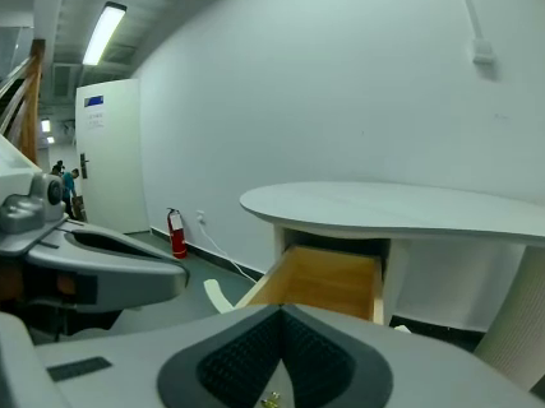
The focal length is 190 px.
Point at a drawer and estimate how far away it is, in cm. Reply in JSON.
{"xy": [331, 279], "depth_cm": 46.3}
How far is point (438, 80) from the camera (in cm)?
55.3
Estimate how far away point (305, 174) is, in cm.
95.7
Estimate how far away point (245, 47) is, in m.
0.96
